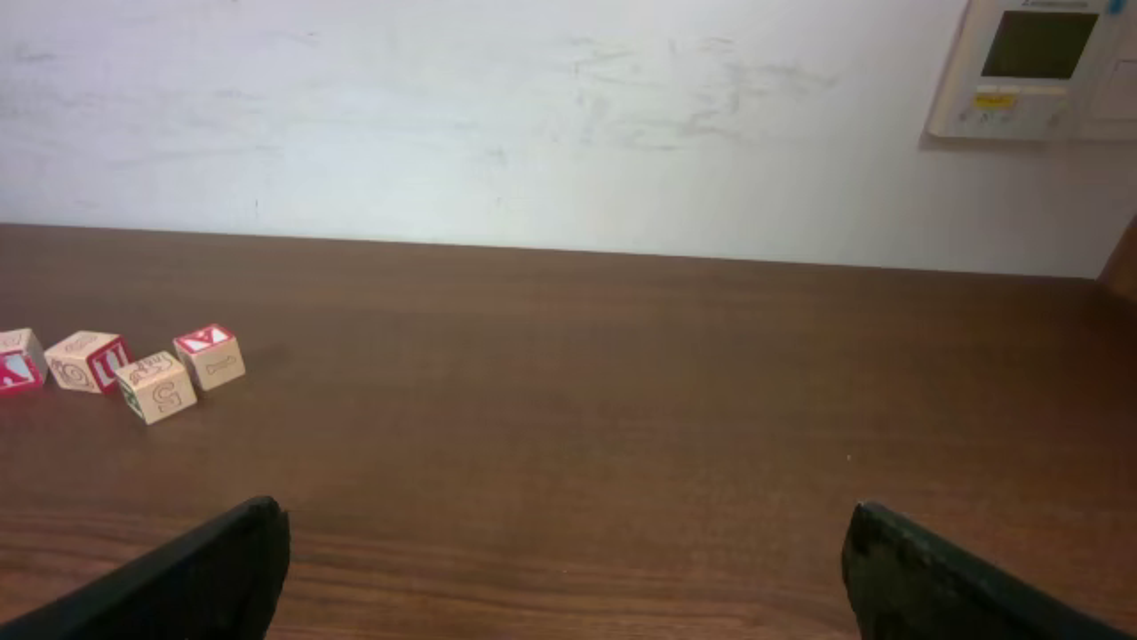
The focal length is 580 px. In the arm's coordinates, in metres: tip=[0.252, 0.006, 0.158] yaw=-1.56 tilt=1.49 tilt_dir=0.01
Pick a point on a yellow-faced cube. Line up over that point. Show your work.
Yellow-faced cube: at (155, 384)
Spot straight below the gripper: below the image
Error right in the image ≈ -0.252 m
Error up in the image ≈ 0.223 m
Image right, in the arm's axes = (cos(yaw), sin(yaw)) = (cos(-1.56), sin(-1.56)) = (0.011, -1.000)
Image up, in the arm's axes = (-sin(yaw), cos(yaw)) = (1.000, 0.011)
Move = error right · image right + error up · image up = -0.252 · (0.011, -1.000) + 0.223 · (1.000, 0.011) = (0.220, 0.254) m
Target = tip + move = (0.252, 0.006) + (0.220, 0.254) = (0.472, 0.260) m
Distance to move = √(0.220² + 0.254²) = 0.336 m
Lined up before the move (within 0.02 m)? 0.336 ≥ 0.02, so no
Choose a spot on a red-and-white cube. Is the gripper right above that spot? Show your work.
Red-and-white cube: at (206, 347)
Spot straight below the gripper: below the image
Error right in the image ≈ -0.238 m
Error up in the image ≈ 0.260 m
Image right, in the arm's axes = (cos(yaw), sin(yaw)) = (cos(-1.56), sin(-1.56)) = (0.011, -1.000)
Image up, in the arm's axes = (-sin(yaw), cos(yaw)) = (1.000, 0.011)
Move = error right · image right + error up · image up = -0.238 · (0.011, -1.000) + 0.260 · (1.000, 0.011) = (0.257, 0.241) m
Target = tip + move = (0.252, 0.006) + (0.257, 0.241) = (0.509, 0.247) m
Distance to move = √(0.257² + 0.241²) = 0.352 m
Lined up (within 0.02 m)? 0.352 ≥ 0.02, so no
